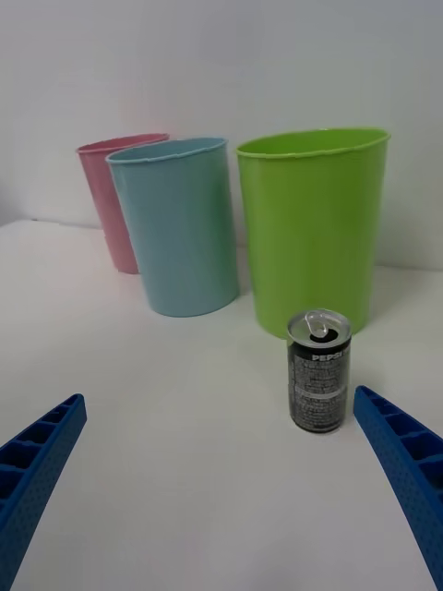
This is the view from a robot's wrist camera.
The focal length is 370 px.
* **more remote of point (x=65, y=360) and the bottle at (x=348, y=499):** not in view
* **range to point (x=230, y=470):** 31 cm
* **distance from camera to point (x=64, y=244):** 87 cm
